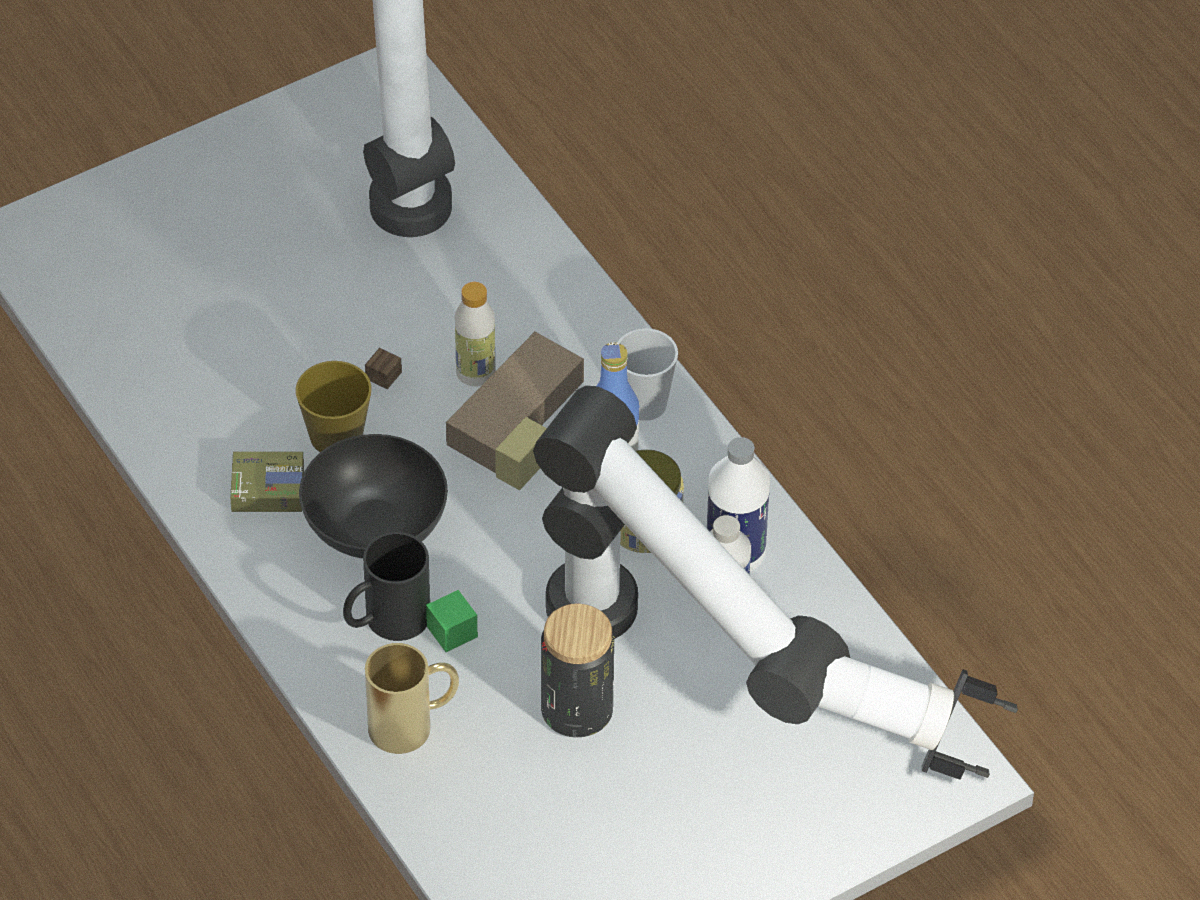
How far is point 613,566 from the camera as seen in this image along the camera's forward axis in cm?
501.5

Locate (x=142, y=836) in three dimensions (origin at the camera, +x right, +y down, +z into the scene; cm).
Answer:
(-59.6, 50.3, 578.3)

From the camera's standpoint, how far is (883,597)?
6.043 m

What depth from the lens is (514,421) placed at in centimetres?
522.7

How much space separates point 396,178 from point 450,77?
1.297m

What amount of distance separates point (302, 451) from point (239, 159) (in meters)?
0.504

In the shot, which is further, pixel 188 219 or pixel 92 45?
pixel 92 45

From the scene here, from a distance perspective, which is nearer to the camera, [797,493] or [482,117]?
[797,493]

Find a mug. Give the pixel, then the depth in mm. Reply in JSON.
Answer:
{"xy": [393, 587], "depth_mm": 4998}

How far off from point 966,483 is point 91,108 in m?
1.451

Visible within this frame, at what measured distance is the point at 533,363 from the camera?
208.04 inches

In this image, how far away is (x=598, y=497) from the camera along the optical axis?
490.7cm

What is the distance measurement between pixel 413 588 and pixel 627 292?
145.3 centimetres

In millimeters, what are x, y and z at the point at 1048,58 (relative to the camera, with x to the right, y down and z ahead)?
(676, -590, 6695)

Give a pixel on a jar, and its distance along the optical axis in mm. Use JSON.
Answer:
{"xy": [577, 670], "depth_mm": 4887}

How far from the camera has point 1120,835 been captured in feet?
19.022

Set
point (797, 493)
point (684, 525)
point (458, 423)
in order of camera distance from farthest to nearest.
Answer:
point (797, 493) → point (458, 423) → point (684, 525)

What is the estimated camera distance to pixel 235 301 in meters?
5.401

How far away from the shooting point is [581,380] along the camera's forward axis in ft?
17.438
